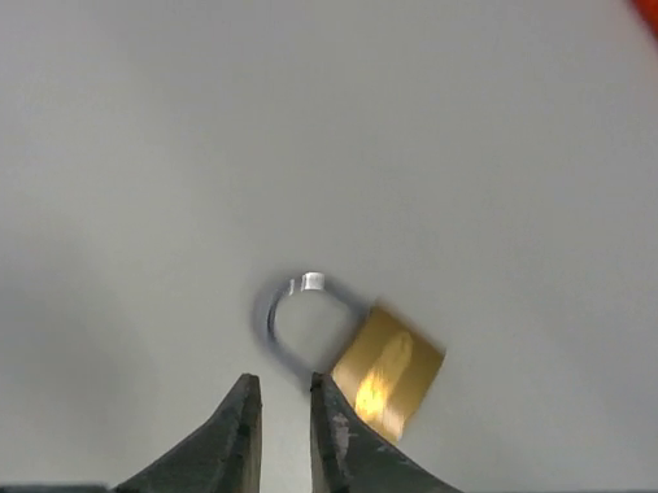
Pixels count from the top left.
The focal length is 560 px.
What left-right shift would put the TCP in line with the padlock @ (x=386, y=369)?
5.2cm right
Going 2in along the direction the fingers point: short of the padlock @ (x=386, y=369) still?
yes
